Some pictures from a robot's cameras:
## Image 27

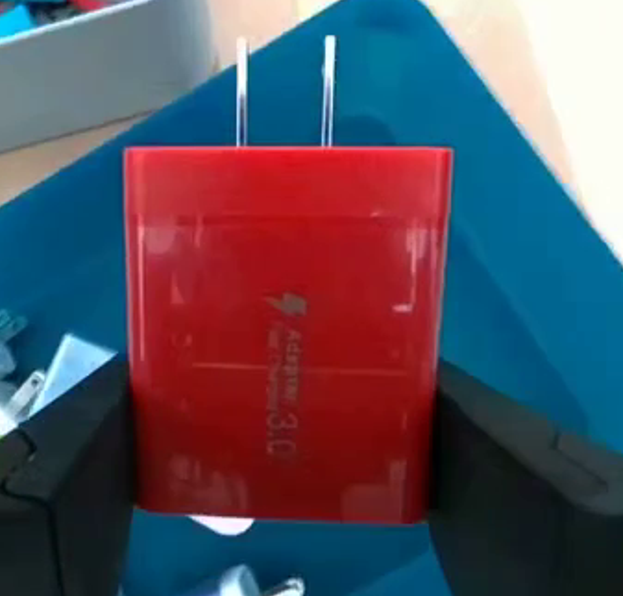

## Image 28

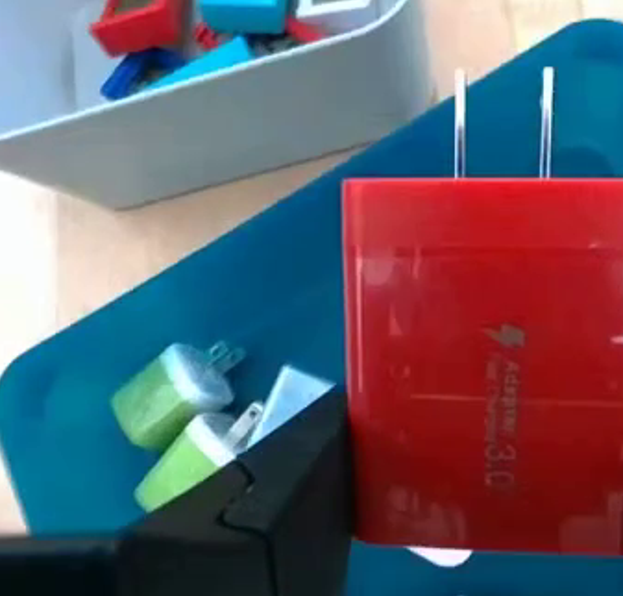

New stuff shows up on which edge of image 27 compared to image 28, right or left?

right

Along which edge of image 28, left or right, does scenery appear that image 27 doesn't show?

left

